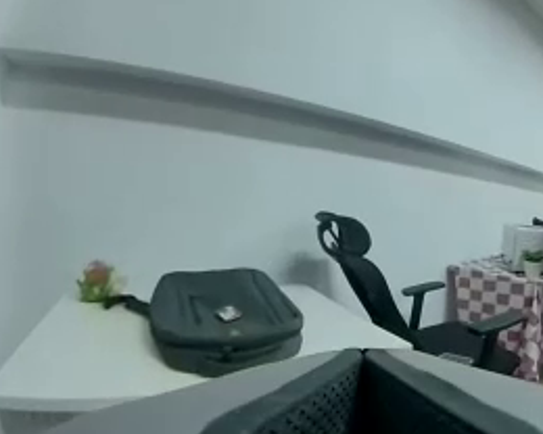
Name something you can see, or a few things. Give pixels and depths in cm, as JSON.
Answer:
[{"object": "bag", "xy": [222, 316], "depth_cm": 74.3}]

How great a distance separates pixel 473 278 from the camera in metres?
1.61

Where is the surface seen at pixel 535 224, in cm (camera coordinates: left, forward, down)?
(-222.5, 208.4, 9.7)

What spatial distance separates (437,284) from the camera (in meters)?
1.47

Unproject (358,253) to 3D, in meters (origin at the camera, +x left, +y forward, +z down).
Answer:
(-0.286, 1.029, 0.126)

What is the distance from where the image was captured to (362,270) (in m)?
0.99

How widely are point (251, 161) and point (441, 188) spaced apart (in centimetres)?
122.0

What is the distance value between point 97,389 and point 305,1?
1.45m

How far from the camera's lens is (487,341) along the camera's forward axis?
0.92 meters

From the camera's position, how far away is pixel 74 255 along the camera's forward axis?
1.10 meters

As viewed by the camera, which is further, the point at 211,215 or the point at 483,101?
the point at 483,101

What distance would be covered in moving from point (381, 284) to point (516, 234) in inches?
47.63

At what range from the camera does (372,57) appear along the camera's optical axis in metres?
1.33

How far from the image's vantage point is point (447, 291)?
70.49 inches

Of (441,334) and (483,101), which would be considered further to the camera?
(483,101)

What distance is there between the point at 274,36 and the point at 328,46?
0.26 m

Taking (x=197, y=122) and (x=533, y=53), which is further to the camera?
(x=533, y=53)

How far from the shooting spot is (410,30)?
141.8 centimetres
